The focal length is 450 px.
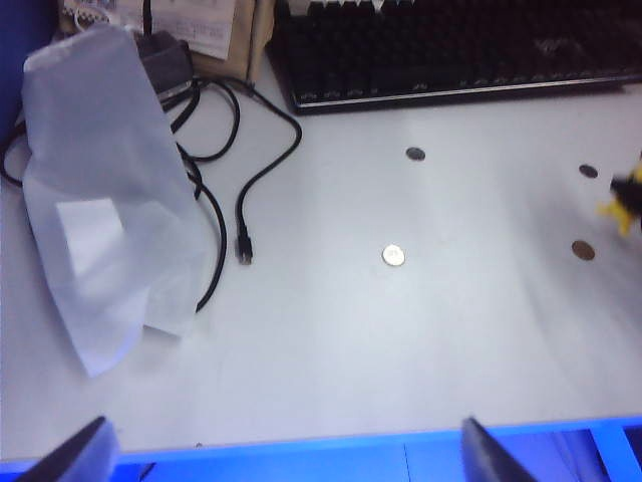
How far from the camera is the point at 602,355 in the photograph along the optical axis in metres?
0.340

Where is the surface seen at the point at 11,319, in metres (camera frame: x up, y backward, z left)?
(-0.049, -0.291, 0.202)

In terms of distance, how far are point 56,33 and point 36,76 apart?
13.5 centimetres

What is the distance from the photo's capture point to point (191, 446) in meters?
0.265

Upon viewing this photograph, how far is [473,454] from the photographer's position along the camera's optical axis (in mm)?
84

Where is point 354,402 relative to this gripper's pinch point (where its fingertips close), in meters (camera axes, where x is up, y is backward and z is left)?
(-0.065, -0.198, -0.025)

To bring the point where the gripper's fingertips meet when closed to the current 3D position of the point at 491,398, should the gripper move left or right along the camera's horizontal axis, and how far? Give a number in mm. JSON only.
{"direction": "right", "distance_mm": 118}

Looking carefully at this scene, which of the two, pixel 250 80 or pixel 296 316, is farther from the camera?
pixel 250 80

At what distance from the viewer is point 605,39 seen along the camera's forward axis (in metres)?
0.540

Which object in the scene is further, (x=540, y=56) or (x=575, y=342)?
(x=540, y=56)

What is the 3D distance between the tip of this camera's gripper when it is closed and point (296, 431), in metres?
0.199

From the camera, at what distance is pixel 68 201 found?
313 mm

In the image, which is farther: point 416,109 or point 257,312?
point 416,109

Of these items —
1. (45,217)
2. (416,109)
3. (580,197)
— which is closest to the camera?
(45,217)

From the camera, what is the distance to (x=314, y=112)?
0.448m

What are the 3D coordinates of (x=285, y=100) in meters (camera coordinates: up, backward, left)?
(0.142, -0.457, 0.044)

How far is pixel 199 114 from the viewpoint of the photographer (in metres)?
0.427

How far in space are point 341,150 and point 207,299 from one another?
194 millimetres

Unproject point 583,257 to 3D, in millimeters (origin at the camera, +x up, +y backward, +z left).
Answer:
(-13, -394, -218)

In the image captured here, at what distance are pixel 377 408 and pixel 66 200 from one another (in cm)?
25.1

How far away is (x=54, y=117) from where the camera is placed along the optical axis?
330mm

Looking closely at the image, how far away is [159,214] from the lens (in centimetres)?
32.7

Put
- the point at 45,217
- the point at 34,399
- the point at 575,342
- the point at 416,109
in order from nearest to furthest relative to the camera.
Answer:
the point at 34,399 < the point at 45,217 < the point at 575,342 < the point at 416,109

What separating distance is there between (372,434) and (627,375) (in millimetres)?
199

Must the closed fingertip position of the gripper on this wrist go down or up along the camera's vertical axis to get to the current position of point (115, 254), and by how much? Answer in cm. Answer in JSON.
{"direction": "up", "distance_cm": 3.0}

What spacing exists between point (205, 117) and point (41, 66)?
0.430ft

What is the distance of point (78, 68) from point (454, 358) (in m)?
0.359
